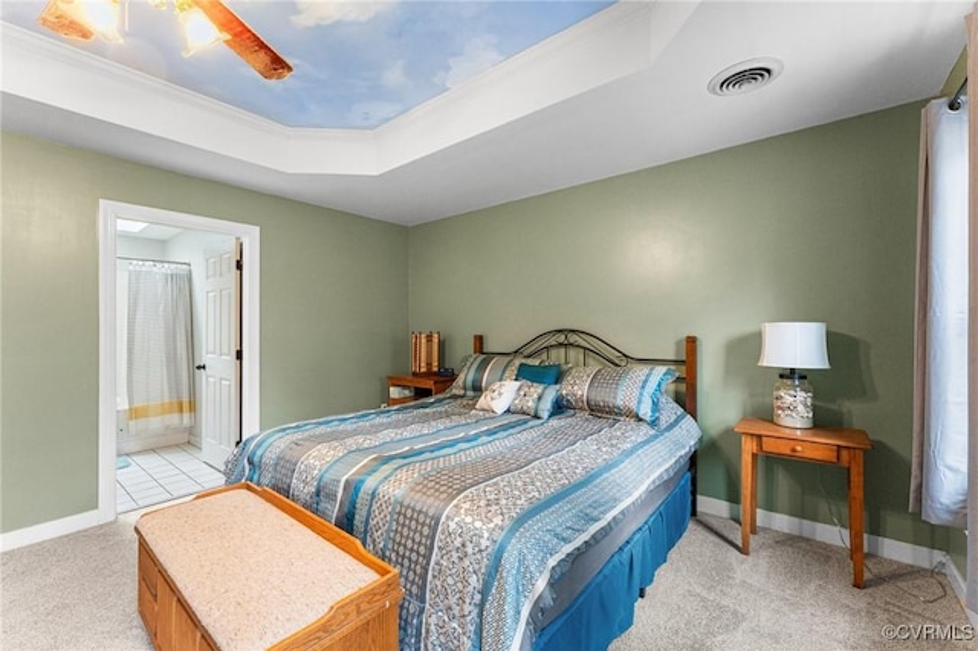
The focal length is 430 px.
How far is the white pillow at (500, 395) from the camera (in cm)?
299.0
